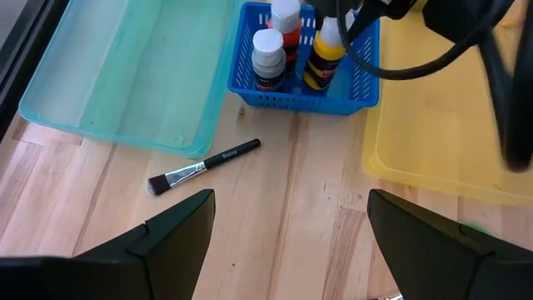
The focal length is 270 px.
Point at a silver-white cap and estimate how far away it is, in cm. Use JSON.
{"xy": [286, 13], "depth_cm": 24.2}
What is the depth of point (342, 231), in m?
0.290
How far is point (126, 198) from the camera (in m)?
0.302
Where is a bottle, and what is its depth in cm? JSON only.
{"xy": [328, 51], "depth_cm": 26.1}
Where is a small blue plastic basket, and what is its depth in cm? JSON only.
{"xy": [351, 77], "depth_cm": 33.4}
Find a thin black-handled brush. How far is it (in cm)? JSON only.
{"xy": [165, 182], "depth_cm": 30.1}
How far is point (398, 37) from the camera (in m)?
0.353
